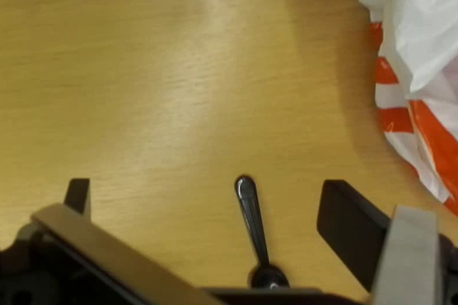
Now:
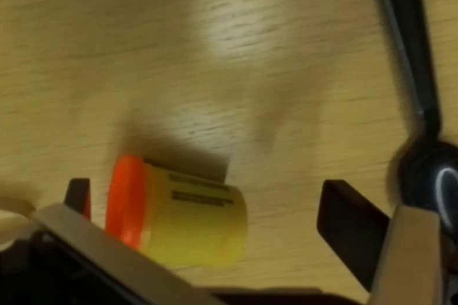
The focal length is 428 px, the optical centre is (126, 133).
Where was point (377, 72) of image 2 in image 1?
[240, 236]
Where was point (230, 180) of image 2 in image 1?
hidden
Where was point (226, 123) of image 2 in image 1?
[167, 254]
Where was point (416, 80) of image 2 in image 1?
[257, 243]
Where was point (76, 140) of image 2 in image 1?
hidden
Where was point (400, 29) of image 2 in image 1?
[249, 222]
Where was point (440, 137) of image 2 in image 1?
[272, 264]
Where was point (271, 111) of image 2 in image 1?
[190, 250]
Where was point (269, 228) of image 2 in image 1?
hidden
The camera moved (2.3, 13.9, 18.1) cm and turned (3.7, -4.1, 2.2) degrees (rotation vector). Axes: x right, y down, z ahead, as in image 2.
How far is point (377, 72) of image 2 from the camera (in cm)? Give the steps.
Match in image 1: (240, 236)
Lens distortion: small
Corrected for the turn = (240, 236) rotated by (-3.7, 4.1, -2.2) degrees = (280, 263)
Shift in y = 263 - 72 = 191 px
Pixels from centre = 263 - 133 = 130 px
Depth = (focal length × move down - pixels from centre × move ahead) / shift = (428 × 13.9 - 130 × 18.1) / 191 = (5949.2 - 2353) / 191 = 3596.2 / 191 = 18.8 cm
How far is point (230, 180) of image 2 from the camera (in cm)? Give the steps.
Match in image 1: hidden, so can't triangulate
Depth by eye ≈ 21.0 cm
